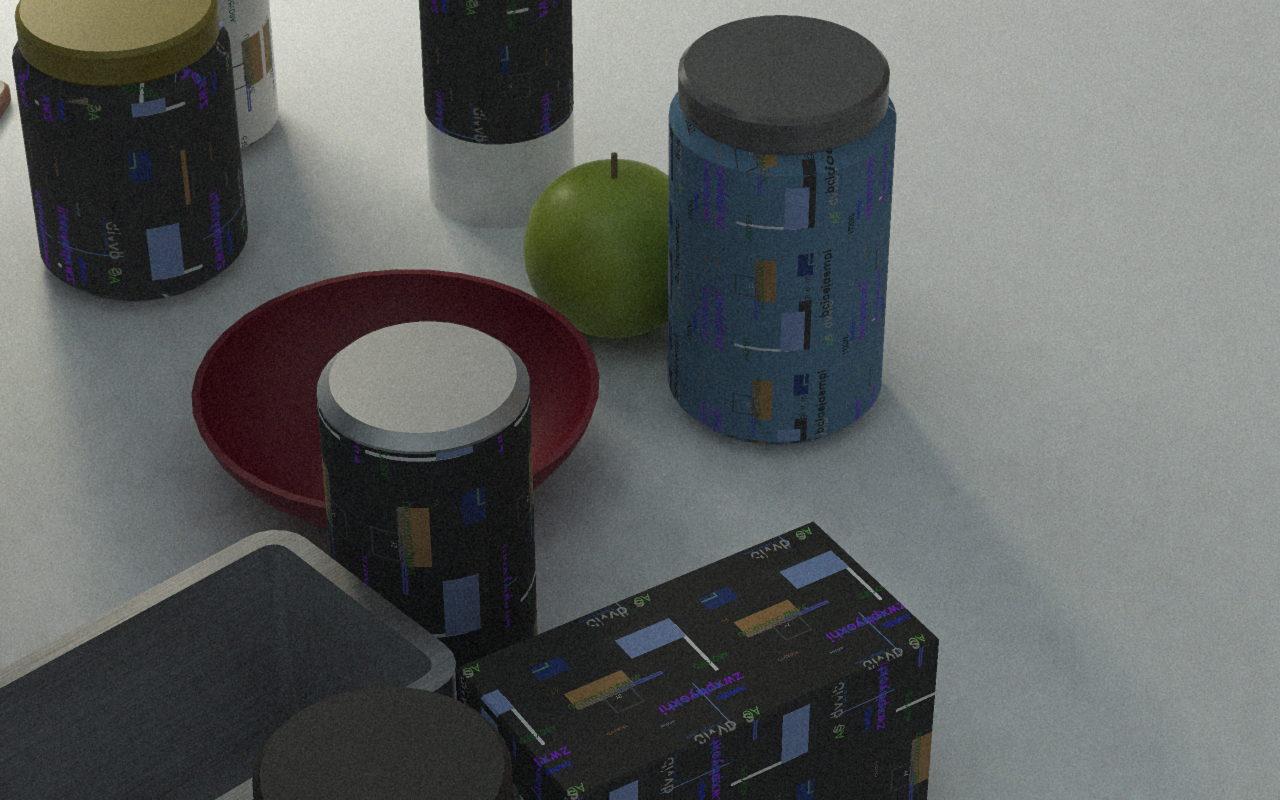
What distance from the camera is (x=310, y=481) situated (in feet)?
3.564

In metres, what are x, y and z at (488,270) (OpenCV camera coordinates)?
(-0.060, -0.051, 1.199)

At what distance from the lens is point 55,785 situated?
924 mm

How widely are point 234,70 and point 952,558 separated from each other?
380mm

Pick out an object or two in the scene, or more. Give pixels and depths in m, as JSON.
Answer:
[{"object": "jar", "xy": [779, 228], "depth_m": 1.045}]

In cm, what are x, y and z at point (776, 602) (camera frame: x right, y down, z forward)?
(4.1, 6.1, 91.5)

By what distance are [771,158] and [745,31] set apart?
0.061 meters

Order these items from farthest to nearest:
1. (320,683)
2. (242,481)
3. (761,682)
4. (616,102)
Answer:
(616,102)
(242,481)
(320,683)
(761,682)

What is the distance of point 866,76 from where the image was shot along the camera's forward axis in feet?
3.431

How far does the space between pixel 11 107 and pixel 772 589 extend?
0.522 m

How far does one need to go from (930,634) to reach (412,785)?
20.0cm

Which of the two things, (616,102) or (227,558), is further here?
(616,102)

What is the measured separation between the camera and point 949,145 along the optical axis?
127.3 cm

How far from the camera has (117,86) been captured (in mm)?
1124

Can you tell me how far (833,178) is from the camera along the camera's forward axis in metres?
1.037

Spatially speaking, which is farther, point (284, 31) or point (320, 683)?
point (284, 31)

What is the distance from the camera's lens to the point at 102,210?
115.1 centimetres

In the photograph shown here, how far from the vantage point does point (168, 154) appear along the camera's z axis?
44.95 inches
